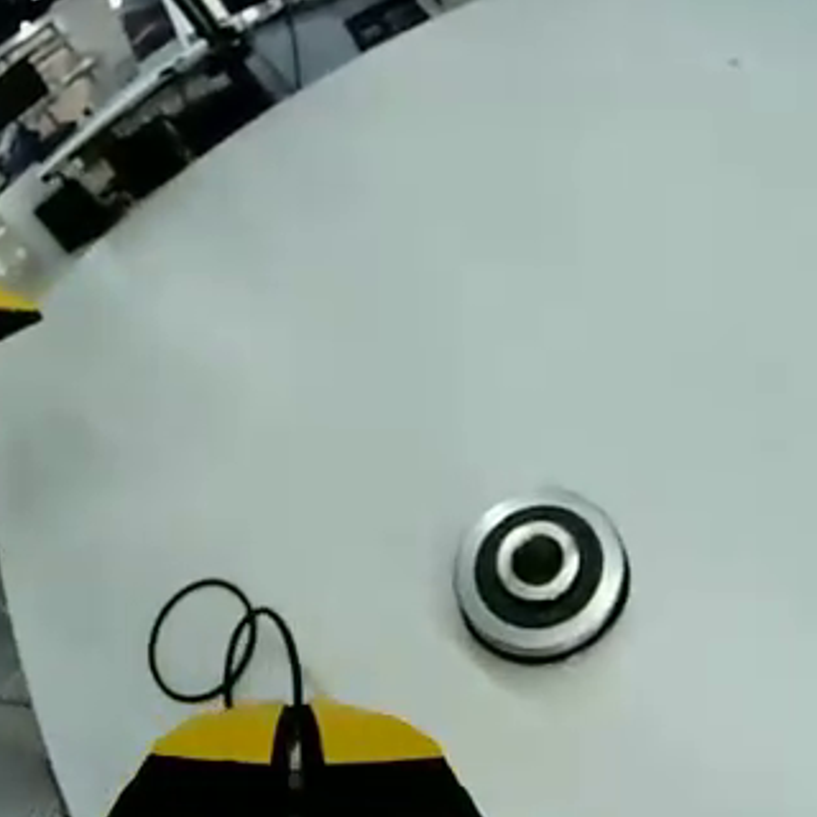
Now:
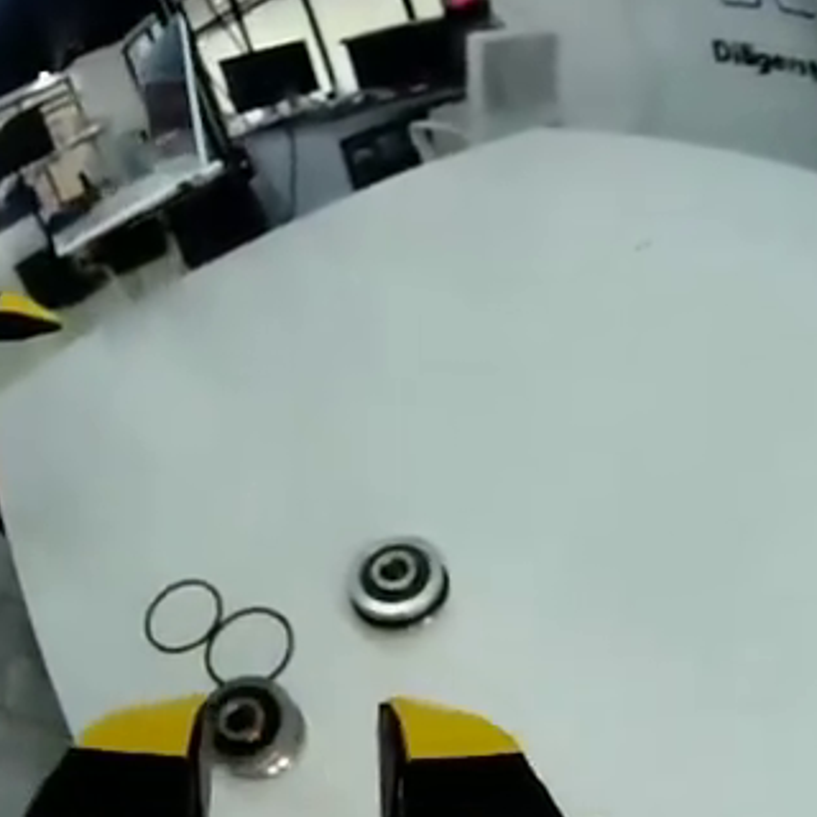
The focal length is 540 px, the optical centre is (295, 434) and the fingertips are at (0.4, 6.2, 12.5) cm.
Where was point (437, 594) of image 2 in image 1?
[616, 596]
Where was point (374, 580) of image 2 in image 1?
[502, 579]
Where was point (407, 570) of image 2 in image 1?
[562, 557]
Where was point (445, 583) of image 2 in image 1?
[625, 575]
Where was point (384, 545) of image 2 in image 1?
[513, 510]
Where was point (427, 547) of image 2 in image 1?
[590, 511]
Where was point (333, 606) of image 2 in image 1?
[434, 621]
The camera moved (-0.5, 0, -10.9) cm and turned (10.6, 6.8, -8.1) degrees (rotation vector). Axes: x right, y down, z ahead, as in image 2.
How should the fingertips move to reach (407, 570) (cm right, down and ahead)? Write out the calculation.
Same point in image 1: (562, 557)
Lens distortion: noticeable, but triangulation still works here
Corrected for the turn = (562, 557) rotated by (-10.6, -6.8, 8.1) degrees = (474, 692)
Disparity in y = 692 - 570 = 122 px
Pixels from centre = 692 - 434 = 258 px
Depth = (focal length · move down - pixels from centre · move ahead) / disparity = (540 · 0 - 258 · (-10.9)) / 122 = (0 - (-2812.2)) / 122 = 2812.2 / 122 = 23.1 cm
Right of the camera ≈ 4.9 cm
Down from the camera ≈ 6.0 cm
Offset = (right, down, depth) - fingertips = (4.9, 6.0, 23.1) - (0.4, 6.2, 12.5) = (4.5, -0.2, 10.6) cm
Between the fingers? no
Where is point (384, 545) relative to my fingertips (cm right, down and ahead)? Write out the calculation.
Same point in image 1: (513, 510)
Lens distortion: small
Corrected for the turn = (513, 510) rotated by (-10.6, -6.8, 8.1) degrees = (430, 637)
Disparity in y = 637 - 545 = 92 px
Pixels from centre = 637 - 434 = 203 px
Depth = (focal length · move down - pixels from centre · move ahead) / disparity = (540 · 0 - 203 · (-10.9)) / 92 = (0 - (-2212.7)) / 92 = 2212.7 / 92 = 24.1 cm
Right of the camera ≈ 4.0 cm
Down from the camera ≈ 5.1 cm
Offset = (right, down, depth) - fingertips = (4.0, 5.1, 24.1) - (0.4, 6.2, 12.5) = (3.6, -1.1, 11.6) cm
Between the fingers? no
